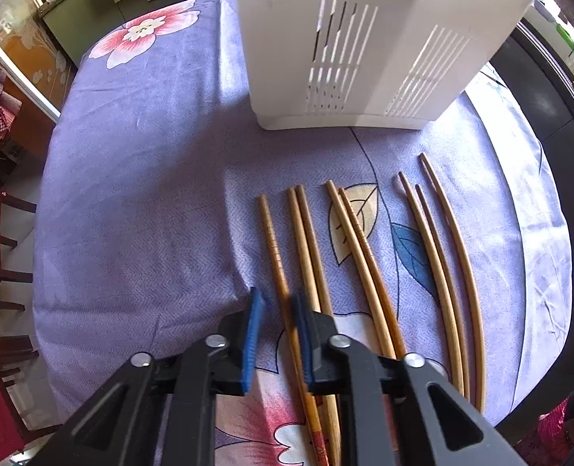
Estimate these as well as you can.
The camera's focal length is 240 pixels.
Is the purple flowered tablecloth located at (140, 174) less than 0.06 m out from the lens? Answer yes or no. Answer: no
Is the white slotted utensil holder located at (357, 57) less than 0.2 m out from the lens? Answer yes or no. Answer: yes
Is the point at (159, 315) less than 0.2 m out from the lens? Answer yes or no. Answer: yes
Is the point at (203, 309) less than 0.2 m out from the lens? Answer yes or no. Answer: yes
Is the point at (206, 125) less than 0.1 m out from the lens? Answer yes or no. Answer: no
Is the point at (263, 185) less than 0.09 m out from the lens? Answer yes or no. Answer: no
